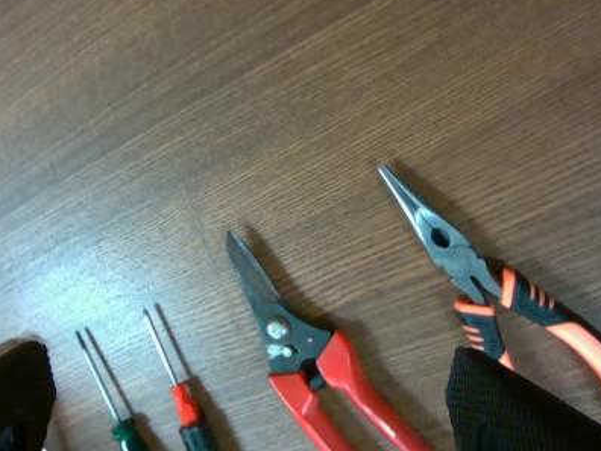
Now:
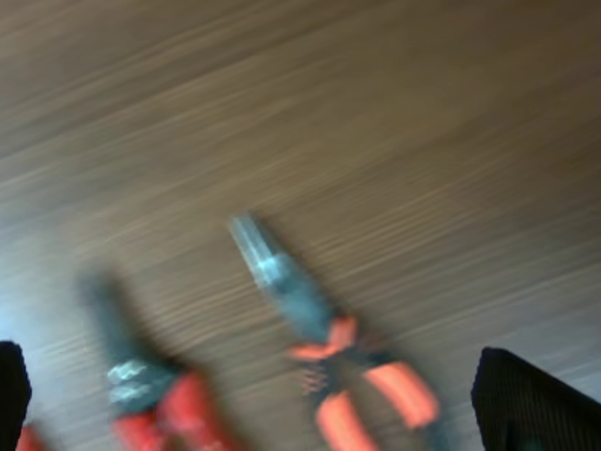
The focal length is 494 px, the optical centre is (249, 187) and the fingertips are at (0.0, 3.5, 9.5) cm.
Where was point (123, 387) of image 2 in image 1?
[274, 346]
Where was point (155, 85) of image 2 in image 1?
[284, 39]
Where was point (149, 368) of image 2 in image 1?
[296, 327]
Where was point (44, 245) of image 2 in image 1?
[190, 210]
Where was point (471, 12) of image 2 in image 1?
out of view
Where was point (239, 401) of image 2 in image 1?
[395, 361]
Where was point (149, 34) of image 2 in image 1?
out of view
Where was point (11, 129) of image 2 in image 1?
[151, 101]
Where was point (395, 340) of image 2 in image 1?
[563, 299]
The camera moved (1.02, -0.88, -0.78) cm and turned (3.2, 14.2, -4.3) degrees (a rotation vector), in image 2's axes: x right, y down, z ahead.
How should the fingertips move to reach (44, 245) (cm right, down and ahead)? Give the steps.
Same point in image 1: (190, 210)
Lens distortion: small
Corrected for the turn = (190, 210) rotated by (-3.2, -14.2, 4.3) degrees = (56, 231)
Shift in y = 231 - 245 = -14 px
Pixels from centre = 231 - 187 = 44 px
Depth = (focal length × move down - pixels from centre × move ahead) / shift = (494 × (-0.88) - 44 × (-0.78)) / (-14) = (-434.72 - (-34.32)) / (-14) = -400.4 / (-14) = 28.6 cm
Right of the camera = (x - centre x) × depth / focal length = (44 - 249) × 28.6 / 494 = -11.9 cm
Down from the camera = (y - centre y) × depth / focal length = (245 - 187) × 28.6 / 494 = 3.4 cm
Offset = (right, down, depth) - fingertips = (-11.9, 3.4, 28.6) - (0.0, 3.5, 9.5) = (-11.9, -0.1, 19.1) cm
Between the fingers? no
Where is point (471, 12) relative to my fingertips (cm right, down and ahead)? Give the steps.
Same point in image 1: out of view, so can't triangulate
Estimated depth ≈ 27.2 cm
Right of the camera = (x - centre x) × depth / focal length = (471 - 249) × 27.2 / 494 = 12.2 cm
Down from the camera = (y - centre y) × depth / focal length = (12 - 187) × 27.2 / 494 = -9.6 cm
Offset = (right, down, depth) - fingertips = (12.2, -9.6, 27.2) - (0.0, 3.5, 9.5) = (12.2, -13.1, 17.7) cm
Between the fingers? no
